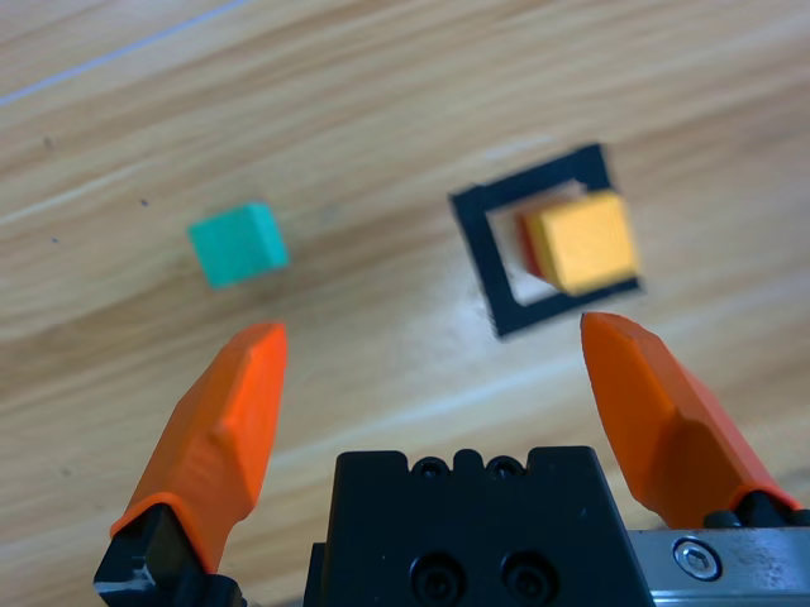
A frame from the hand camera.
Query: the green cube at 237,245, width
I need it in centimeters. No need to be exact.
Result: Around 5 cm, I'd say.
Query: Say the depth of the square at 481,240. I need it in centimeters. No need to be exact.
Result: 32 cm, roughly.
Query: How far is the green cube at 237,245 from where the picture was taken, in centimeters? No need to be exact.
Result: Approximately 29 cm.
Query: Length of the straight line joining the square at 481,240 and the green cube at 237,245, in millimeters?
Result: That's roughly 152 mm.
